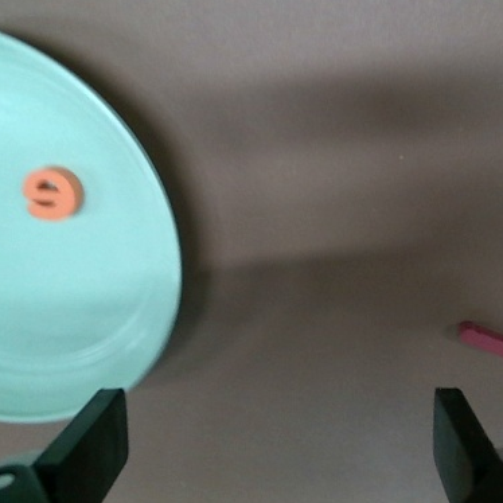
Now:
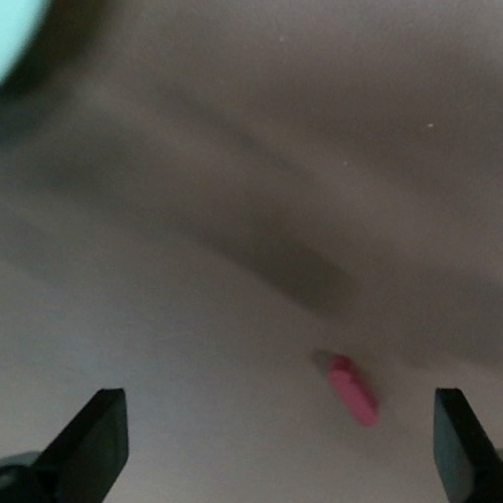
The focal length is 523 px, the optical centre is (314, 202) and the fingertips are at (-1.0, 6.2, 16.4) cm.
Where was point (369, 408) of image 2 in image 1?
out of view
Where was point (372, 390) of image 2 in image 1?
[497, 332]
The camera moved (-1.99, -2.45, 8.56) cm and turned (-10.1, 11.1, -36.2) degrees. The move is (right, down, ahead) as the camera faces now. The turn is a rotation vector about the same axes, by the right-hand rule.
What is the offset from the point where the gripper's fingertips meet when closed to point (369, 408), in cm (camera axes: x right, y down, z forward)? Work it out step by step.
Same point in image 1: out of view, so can't triangulate
Depth ≈ 18.8 cm
Right of the camera = (x - centre x) · depth / focal length = (369 - 314) · 18.8 / 523 = 2.0 cm
Down from the camera = (y - centre y) · depth / focal length = (408 - 202) · 18.8 / 523 = 7.4 cm
Offset = (right, down, depth) - fingertips = (2.0, 7.4, 18.8) - (-1.0, 6.2, 16.4) = (3.0, 1.2, 2.4) cm
Between the fingers? no
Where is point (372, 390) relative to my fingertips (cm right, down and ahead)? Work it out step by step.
Same point in image 1: (497, 332)
Lens distortion: small
Without the rotation = (497, 332) rotated by (10.1, -11.1, 36.2) degrees = (315, 287)
Disparity in y = 287 - 390 = -103 px
Pixels from centre = 287 - 202 = 85 px
Depth = (focal length · move down - pixels from centre · move ahead) / disparity = (523 · (-2.45) - 85 · 8.56) / (-103) = (-1281.35 - 727.6) / (-103) = -2008.95 / (-103) = 19.5 cm
Right of the camera = (x - centre x) · depth / focal length = (372 - 314) · 19.5 / 523 = 2.2 cm
Down from the camera = (y - centre y) · depth / focal length = (390 - 202) · 19.5 / 523 = 7.0 cm
Offset = (right, down, depth) - fingertips = (2.2, 7.0, 19.5) - (-1.0, 6.2, 16.4) = (3.2, 0.8, 3.1) cm
Between the fingers? no
